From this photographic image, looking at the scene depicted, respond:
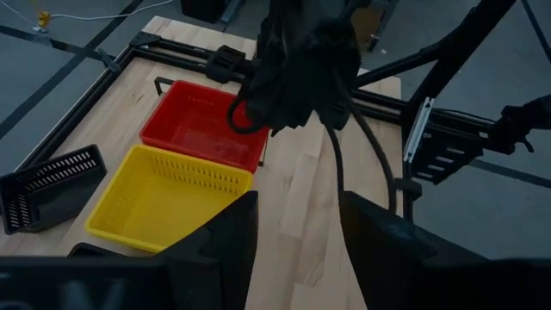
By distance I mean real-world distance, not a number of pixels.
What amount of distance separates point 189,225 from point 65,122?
1.439ft

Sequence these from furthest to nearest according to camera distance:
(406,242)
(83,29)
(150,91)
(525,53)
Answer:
(525,53), (83,29), (150,91), (406,242)

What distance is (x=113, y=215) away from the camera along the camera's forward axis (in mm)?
315

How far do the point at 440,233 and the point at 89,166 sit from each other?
5.144ft

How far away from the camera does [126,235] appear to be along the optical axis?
33.2cm

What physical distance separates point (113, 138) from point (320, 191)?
17.96 inches

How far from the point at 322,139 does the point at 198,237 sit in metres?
0.610

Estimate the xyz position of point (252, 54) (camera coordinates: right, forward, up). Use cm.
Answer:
(-7.1, 79.4, 29.4)

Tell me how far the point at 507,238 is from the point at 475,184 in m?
0.322

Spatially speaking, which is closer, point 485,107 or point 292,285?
point 292,285

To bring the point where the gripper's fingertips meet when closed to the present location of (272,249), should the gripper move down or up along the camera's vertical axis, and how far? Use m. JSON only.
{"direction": "down", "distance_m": 0.149}

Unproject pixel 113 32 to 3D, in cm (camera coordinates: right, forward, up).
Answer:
(-122.9, 206.5, 93.9)

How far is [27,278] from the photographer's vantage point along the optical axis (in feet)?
0.110

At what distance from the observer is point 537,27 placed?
2871 millimetres

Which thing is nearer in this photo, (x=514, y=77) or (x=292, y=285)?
(x=292, y=285)

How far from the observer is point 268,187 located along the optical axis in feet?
1.893

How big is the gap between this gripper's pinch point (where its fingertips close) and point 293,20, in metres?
0.170

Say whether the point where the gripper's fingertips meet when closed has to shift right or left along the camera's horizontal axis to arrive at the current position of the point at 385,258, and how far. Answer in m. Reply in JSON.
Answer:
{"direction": "right", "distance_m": 0.018}

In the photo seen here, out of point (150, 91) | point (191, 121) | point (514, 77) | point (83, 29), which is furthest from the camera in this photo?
point (514, 77)

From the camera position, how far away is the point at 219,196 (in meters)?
0.376

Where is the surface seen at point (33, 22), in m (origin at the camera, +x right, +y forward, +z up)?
(-1.780, 2.014, 0.983)

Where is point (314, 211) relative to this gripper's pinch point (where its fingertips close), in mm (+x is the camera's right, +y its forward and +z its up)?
(65, 452, -89)

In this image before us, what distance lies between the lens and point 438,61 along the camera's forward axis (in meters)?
0.564

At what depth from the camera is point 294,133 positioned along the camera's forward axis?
66.3 cm

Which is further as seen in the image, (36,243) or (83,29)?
(83,29)

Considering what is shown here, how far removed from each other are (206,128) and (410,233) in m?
0.406

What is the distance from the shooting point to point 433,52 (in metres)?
0.551
